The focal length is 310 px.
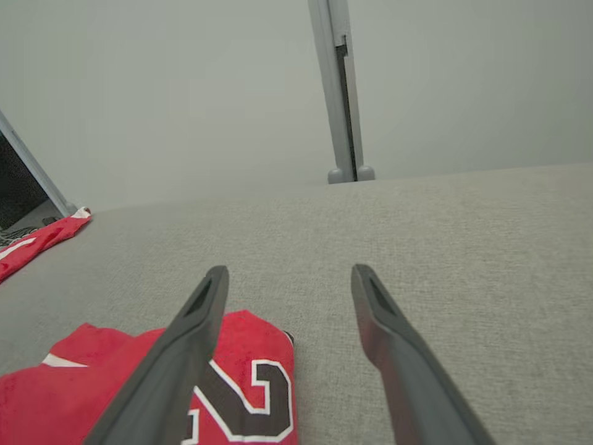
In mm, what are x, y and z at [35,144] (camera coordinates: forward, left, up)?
(905, 799, 239)

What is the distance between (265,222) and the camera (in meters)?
0.348

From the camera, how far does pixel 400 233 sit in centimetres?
27.5

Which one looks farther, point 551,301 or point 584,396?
point 551,301

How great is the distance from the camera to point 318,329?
205 millimetres

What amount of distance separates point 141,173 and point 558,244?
0.930m

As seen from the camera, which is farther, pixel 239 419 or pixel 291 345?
pixel 291 345

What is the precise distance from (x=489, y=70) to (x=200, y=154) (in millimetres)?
638

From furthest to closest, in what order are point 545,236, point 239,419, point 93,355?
1. point 545,236
2. point 93,355
3. point 239,419

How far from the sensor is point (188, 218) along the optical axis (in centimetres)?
41.0

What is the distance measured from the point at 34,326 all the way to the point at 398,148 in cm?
66.5

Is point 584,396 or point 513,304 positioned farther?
point 513,304

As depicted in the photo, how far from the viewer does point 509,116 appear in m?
0.583

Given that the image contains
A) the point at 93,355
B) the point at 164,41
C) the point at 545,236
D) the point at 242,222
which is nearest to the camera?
the point at 93,355

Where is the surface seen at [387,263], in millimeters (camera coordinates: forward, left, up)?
(246, -73, -33)

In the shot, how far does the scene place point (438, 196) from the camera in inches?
12.63

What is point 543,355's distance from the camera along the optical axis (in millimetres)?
163

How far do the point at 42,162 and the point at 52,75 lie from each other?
317 millimetres

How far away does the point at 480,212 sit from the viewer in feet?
0.919

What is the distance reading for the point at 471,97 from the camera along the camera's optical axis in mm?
582

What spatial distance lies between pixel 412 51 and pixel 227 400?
62.3cm

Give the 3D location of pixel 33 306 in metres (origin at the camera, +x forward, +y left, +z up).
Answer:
(0.316, 0.293, -0.092)

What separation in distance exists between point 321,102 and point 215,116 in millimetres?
251
